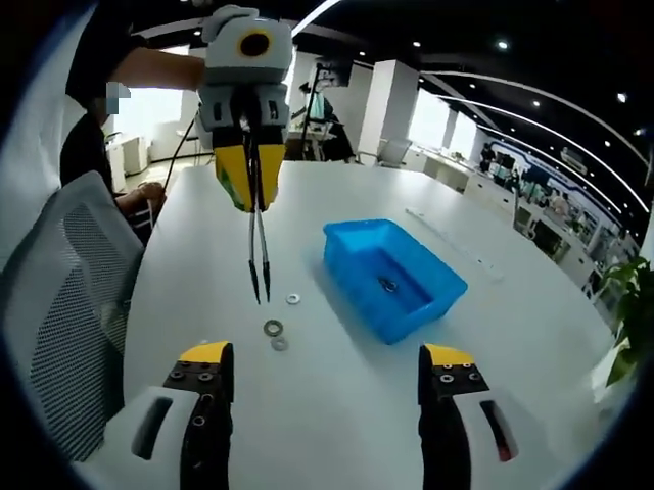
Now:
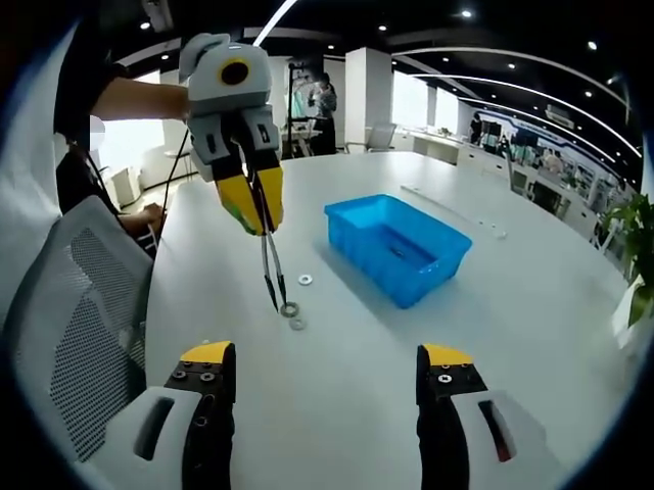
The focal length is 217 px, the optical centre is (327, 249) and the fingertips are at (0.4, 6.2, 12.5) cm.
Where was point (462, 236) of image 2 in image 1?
[459, 279]
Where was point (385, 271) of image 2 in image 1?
[375, 302]
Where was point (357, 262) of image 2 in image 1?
[347, 289]
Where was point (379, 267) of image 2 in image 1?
[369, 298]
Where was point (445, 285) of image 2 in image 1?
[433, 324]
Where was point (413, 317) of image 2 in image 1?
[397, 355]
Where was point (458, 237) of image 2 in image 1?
[454, 279]
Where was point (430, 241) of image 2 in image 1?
[425, 276]
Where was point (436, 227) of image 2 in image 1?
[435, 264]
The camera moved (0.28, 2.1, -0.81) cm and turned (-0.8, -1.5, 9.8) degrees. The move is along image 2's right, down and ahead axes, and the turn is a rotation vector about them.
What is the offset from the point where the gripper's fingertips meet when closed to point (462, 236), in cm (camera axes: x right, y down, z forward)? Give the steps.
Same point in image 1: (459, 279)
Lens distortion: too large to triangulate
Estimated depth ≈ 23.3 cm
Right of the camera ≈ 16.8 cm
Down from the camera ≈ -1.7 cm
From the fingertips = (right, down, depth) - fingertips = (16.8, -1.7, 23.3) - (0.4, 6.2, 12.5) = (16.4, -7.9, 10.8) cm
Between the fingers? no
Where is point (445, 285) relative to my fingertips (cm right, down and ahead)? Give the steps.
Same point in image 1: (433, 324)
Lens distortion: too large to triangulate
Estimated depth ≈ 23.6 cm
Right of the camera ≈ 14.4 cm
Down from the camera ≈ 4.4 cm
From the fingertips = (right, down, depth) - fingertips = (14.4, 4.4, 23.6) - (0.4, 6.2, 12.5) = (14.0, -1.8, 11.1) cm
Between the fingers? no
